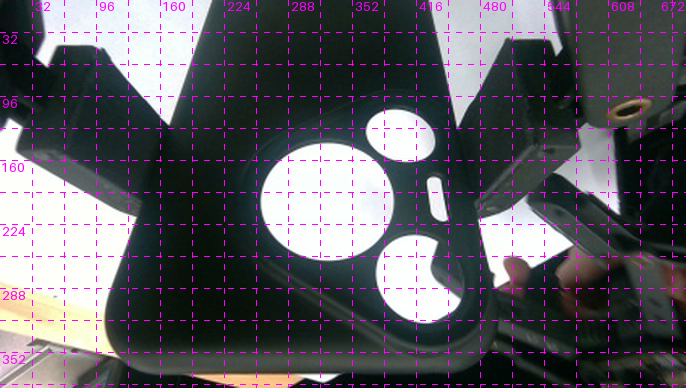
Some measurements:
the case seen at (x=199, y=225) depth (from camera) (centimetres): 7.8
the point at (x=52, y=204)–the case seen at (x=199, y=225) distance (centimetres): 25.3
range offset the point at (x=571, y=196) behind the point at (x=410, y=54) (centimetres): 3.8
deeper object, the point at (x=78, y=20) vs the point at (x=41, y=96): point at (x=78, y=20)
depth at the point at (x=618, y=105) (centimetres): 6.3
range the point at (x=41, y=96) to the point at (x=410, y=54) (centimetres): 8.6
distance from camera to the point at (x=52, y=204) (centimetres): 25.5
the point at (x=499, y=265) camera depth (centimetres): 45.0
